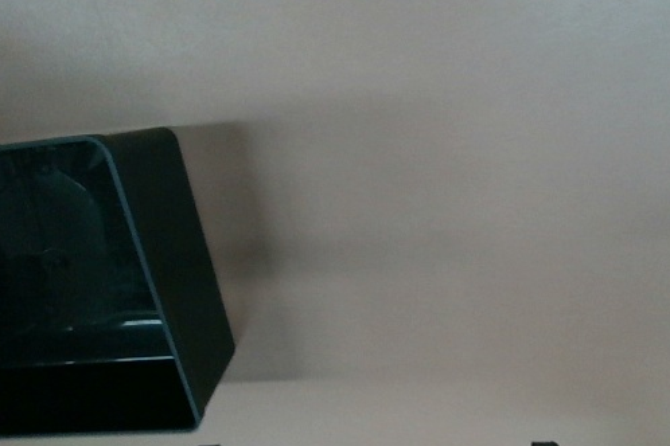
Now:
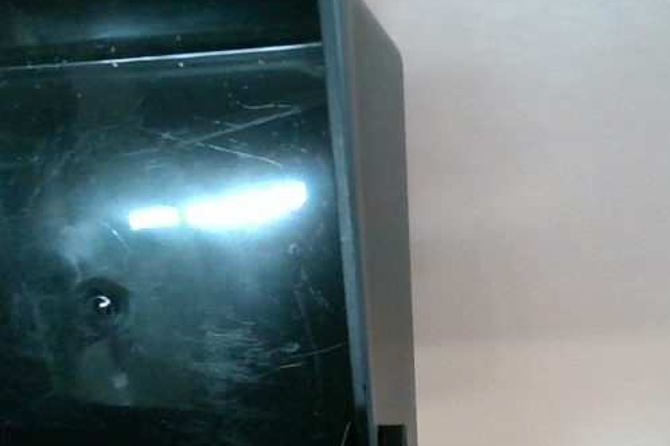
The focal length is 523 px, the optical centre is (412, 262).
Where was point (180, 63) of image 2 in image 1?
out of view
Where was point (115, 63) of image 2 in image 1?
out of view
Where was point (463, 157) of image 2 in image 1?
out of view
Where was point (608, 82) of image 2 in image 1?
out of view
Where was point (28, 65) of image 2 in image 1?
out of view
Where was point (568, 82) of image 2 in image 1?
out of view
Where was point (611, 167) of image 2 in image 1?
out of view
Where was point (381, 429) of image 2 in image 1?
on the gripper
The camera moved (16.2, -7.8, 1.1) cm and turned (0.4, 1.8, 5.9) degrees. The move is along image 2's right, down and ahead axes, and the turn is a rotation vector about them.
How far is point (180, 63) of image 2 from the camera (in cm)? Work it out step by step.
Match in image 1: out of view, so can't triangulate
Depth ≈ 22.0 cm
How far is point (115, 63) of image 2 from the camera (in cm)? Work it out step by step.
Match in image 1: out of view, so can't triangulate
Depth ≈ 22.4 cm
